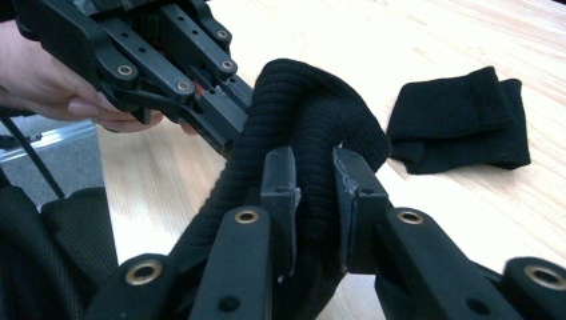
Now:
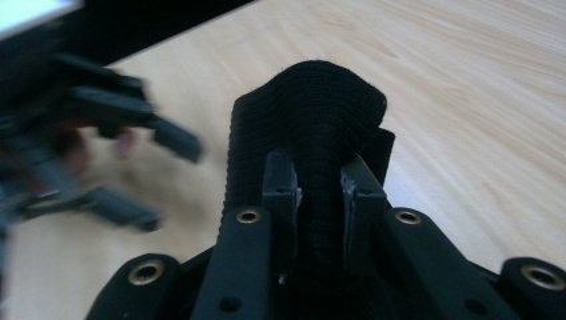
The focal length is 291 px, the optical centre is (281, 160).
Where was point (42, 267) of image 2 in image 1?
[130, 146]
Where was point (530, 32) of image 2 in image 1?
[525, 16]
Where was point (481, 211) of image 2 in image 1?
hidden
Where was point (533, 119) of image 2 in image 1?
[534, 67]
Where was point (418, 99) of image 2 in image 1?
[445, 50]
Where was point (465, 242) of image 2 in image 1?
hidden
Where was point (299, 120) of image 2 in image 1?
moved
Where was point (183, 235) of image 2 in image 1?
hidden
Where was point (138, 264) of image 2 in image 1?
on the gripper
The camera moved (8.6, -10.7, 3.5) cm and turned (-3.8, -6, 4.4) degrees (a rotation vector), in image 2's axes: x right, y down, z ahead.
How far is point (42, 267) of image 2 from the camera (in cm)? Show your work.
Match in image 1: (130, 146)
Lens distortion: small
Corrected for the turn = (130, 146) rotated by (3.8, 6, -4.4) degrees = (165, 138)
Parallax in y = 138 - 267 = -129 px
Pixels from centre = 138 - 160 = -22 px
Depth = (focal length * move down - pixels from centre * move ahead) / parallax = (291 * (-10.7) - (-22) * 3.5) / (-129) = (-3113.7 - (-77)) / (-129) = -3036.7 / (-129) = 23.5 cm
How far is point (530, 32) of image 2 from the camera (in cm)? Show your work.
Match in image 1: (525, 16)
Lens distortion: small
Corrected for the turn = (525, 16) rotated by (3.8, 6, -4.4) degrees = (579, -48)
Parallax in y = -48 - 32 = -80 px
Pixels from centre = -48 - 160 = -208 px
Depth = (focal length * move down - pixels from centre * move ahead) / parallax = (291 * (-10.7) - (-208) * 3.5) / (-80) = (-3113.7 - (-728)) / (-80) = -2385.7 / (-80) = 29.8 cm
